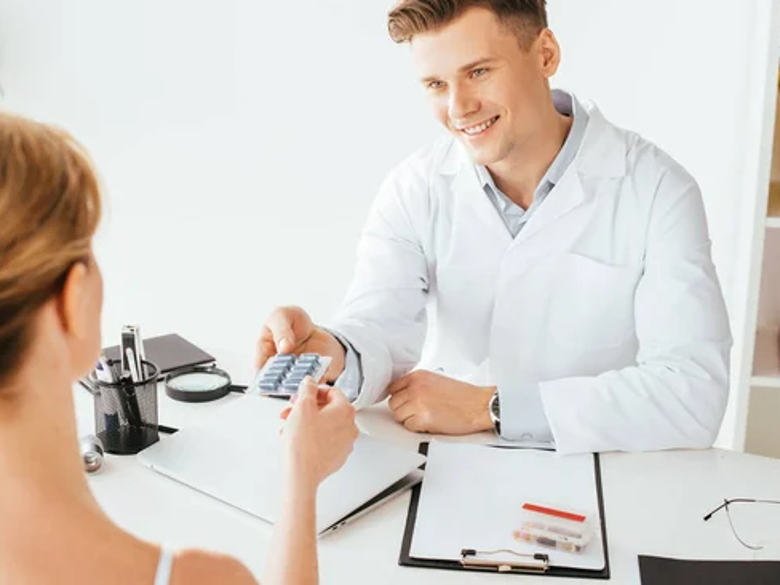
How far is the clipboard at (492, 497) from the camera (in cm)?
109.7
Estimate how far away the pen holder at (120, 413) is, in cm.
137.8
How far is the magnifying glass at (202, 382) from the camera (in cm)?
159.8
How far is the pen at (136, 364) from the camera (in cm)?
136.5
